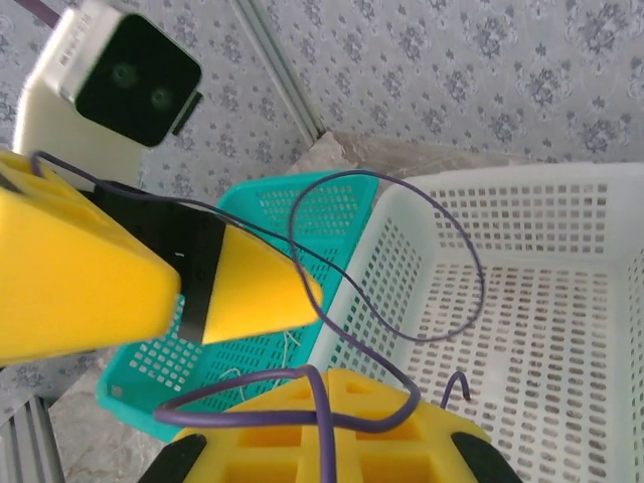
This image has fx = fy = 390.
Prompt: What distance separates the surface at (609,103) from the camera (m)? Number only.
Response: 0.427

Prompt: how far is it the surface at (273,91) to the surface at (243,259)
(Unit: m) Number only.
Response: 0.690

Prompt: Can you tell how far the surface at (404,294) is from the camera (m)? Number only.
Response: 0.440

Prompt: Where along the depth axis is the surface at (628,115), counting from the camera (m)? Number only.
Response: 0.423

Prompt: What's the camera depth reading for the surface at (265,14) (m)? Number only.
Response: 0.699

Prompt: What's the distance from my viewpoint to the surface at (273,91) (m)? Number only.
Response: 0.792

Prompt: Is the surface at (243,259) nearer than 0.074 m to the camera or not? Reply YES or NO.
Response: NO

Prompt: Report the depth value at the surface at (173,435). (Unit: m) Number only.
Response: 0.353

